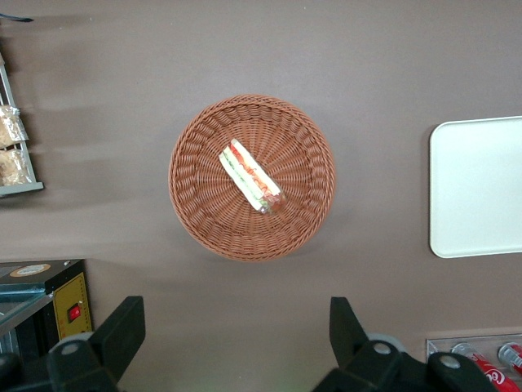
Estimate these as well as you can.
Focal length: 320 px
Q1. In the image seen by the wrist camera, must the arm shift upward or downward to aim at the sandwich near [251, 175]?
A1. up

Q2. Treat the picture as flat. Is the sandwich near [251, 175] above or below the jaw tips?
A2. above

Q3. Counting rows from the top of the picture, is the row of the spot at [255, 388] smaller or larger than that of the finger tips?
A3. larger

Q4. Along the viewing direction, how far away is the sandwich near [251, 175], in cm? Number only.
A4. 51.3

